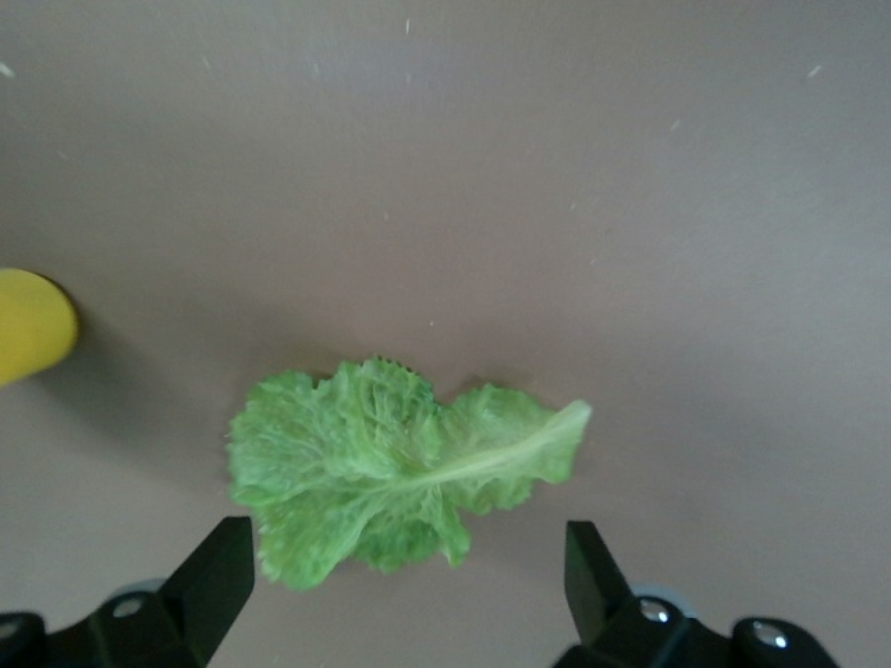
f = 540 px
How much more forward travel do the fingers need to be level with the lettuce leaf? 8.0cm
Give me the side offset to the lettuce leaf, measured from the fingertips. left 1.4cm
